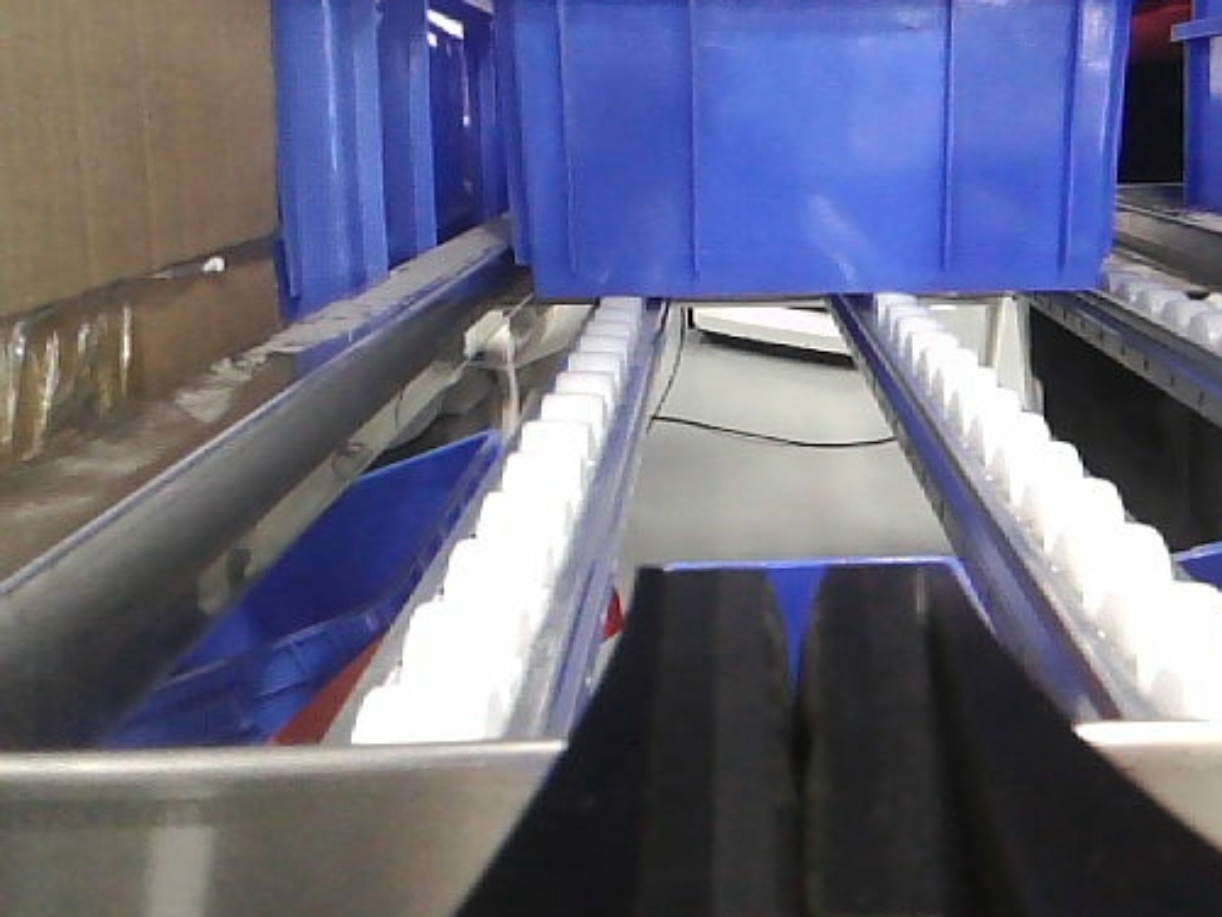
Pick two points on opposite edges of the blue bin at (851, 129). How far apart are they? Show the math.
Real size ~ 33.1 cm
Edge pixels: (519, 132), (1119, 128)
Size in the image = sqrt((1119 - 519)**2 + (132 - 128)**2) = 600 px
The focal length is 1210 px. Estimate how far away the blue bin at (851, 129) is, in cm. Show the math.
Distance from the camera = focal length * real size / size in the image = 1210 * 33.1 / 600 = 66.8 cm
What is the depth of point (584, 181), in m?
0.646
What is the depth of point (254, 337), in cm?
48.0
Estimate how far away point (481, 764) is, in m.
0.184
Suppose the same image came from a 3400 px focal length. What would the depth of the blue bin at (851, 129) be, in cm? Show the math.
Distance from the camera = focal length * real size / size in the image = 3400 * 33.1 / 600 = 187.6 cm
